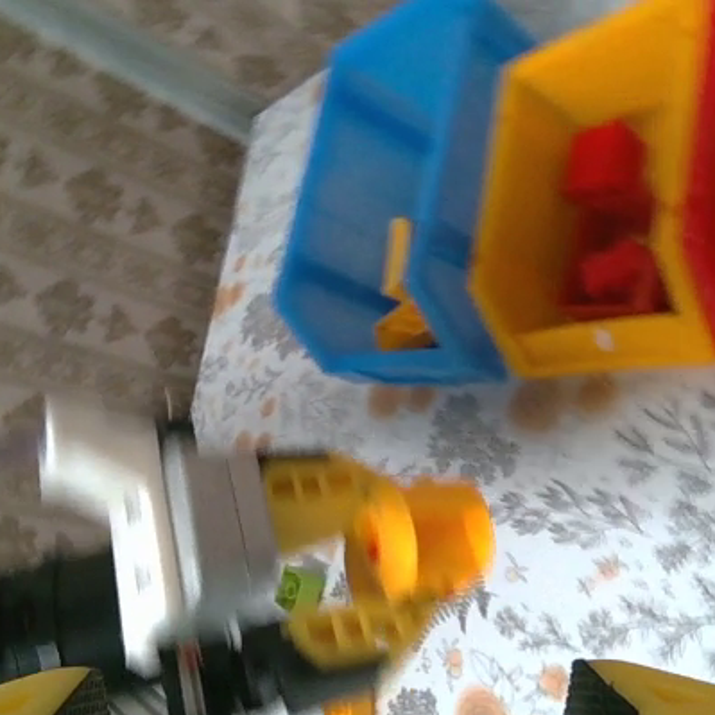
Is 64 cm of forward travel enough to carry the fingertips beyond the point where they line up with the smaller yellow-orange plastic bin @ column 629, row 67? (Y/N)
Y.
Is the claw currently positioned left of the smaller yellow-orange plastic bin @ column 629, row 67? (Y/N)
Y.
